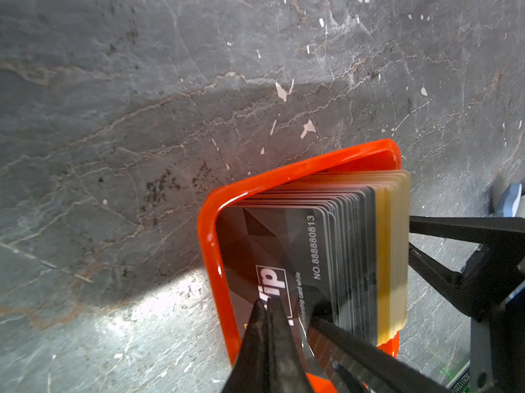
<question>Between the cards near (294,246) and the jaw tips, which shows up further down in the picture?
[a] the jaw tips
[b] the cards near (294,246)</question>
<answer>a</answer>
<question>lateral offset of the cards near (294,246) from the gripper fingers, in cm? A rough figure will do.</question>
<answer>1 cm right</answer>
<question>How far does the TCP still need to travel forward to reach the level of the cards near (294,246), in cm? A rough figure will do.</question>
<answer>1 cm</answer>
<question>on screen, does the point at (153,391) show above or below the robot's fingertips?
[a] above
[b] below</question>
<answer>b</answer>
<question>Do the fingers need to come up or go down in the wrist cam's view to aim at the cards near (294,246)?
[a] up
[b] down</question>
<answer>a</answer>
